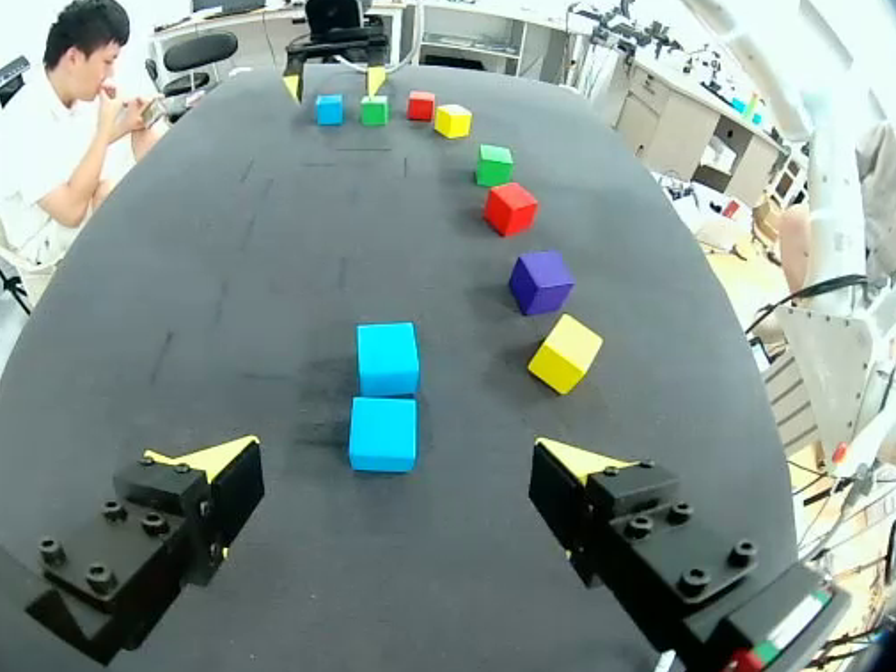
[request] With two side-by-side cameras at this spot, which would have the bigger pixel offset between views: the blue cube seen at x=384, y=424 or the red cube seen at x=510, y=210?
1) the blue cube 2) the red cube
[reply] 1
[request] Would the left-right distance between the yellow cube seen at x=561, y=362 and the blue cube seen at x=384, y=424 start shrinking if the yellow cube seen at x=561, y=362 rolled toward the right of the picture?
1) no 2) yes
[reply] 1
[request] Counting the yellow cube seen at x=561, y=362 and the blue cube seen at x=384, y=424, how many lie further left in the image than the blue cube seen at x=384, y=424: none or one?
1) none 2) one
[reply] 1
